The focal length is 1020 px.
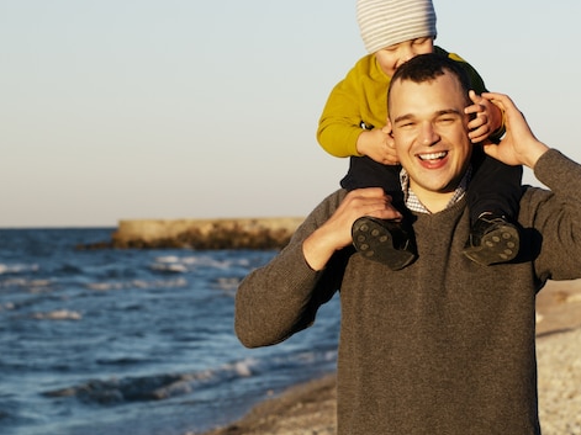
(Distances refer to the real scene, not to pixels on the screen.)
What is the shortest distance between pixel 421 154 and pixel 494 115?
0.25 m

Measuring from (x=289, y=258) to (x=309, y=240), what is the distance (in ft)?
0.25

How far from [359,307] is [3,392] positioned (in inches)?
492

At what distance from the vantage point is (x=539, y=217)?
2788 mm

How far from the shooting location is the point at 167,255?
68.3 meters

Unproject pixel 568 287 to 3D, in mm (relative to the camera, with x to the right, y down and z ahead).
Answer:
(7386, 1871, 27078)

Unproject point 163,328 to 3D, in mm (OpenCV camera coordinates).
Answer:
(-2828, 2471, 22789)

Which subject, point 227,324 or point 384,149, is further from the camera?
point 227,324

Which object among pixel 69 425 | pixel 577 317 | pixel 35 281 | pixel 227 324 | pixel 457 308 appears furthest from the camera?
pixel 35 281

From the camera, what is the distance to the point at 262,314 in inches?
108

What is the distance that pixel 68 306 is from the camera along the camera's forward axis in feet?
96.2

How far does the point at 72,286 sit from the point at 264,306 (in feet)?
122

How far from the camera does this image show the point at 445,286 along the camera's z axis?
2.64 m

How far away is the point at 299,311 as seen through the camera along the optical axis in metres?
2.72

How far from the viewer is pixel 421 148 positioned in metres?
2.63

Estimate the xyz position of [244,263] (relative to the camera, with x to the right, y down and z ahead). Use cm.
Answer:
(-262, 262, 5873)

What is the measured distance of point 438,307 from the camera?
8.55 ft

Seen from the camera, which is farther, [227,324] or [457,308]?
[227,324]

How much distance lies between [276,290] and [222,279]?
40.7 meters

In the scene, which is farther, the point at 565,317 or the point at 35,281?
the point at 35,281

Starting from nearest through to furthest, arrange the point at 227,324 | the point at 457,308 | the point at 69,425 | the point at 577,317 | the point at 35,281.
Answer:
the point at 457,308
the point at 69,425
the point at 577,317
the point at 227,324
the point at 35,281

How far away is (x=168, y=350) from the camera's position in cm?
1858

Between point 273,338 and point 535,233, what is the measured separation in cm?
76
